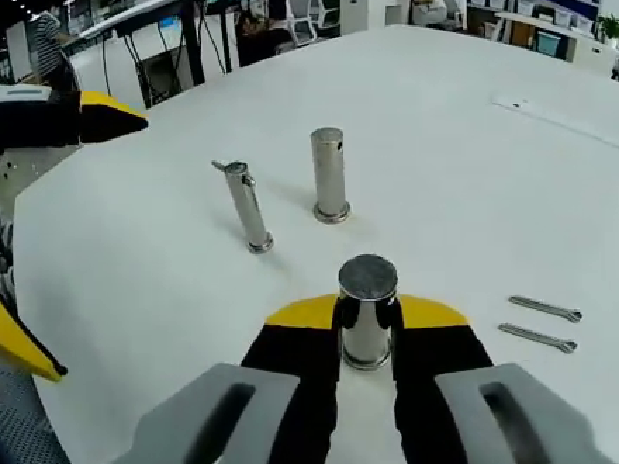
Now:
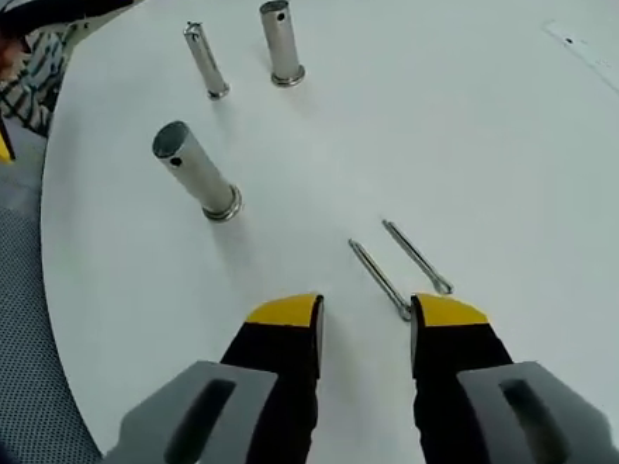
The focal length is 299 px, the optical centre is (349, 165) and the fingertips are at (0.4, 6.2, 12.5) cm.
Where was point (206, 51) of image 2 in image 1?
[251, 195]
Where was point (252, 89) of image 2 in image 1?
[301, 232]
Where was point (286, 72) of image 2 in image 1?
[334, 206]
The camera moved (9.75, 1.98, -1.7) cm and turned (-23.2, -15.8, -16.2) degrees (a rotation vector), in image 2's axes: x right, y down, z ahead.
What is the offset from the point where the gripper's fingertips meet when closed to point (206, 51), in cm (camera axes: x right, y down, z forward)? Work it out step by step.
In image 1: (251, 195)
Lens distortion: too large to triangulate
Estimated depth ≈ 17.7 cm
Right of the camera ≈ -9.8 cm
Down from the camera ≈ -7.8 cm
From the fingertips = (right, down, depth) − fingertips = (-9.8, -7.8, 17.7) − (0.4, 6.2, 12.5) = (-10.2, -14.0, 5.2) cm
Between the fingers? no
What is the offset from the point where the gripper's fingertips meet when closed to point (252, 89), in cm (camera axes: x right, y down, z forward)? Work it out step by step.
In image 1: (301, 232)
Lens distortion: small
Without the rotation = (301, 232) rotated by (23.2, 15.8, 16.2) degrees = (385, 106)
Disparity in x = 385 − 252 = 133 px
Pixels from centre = 385 − 349 = 36 px
Depth = (focal length × move right − pixels from centre × move ahead) / disparity = (299 × 9.75 − 36 × (-1.7)) / 133 = (2915.25 − (-61.2)) / 133 = 2976.45 / 133 = 22.4 cm
Right of the camera ≈ -7.7 cm
Down from the camera ≈ -6.1 cm
From the fingertips = (right, down, depth) − fingertips = (-7.7, -6.1, 22.4) − (0.4, 6.2, 12.5) = (-8.1, -12.3, 9.9) cm
Between the fingers? no
